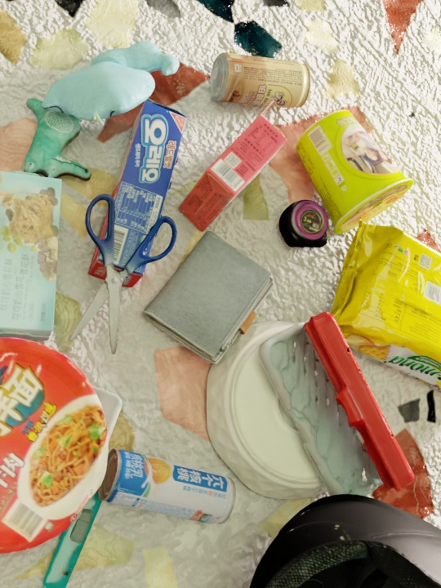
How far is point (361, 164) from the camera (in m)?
0.870
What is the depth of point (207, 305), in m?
0.837
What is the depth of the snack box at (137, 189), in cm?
84.4
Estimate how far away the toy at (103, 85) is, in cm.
84.5
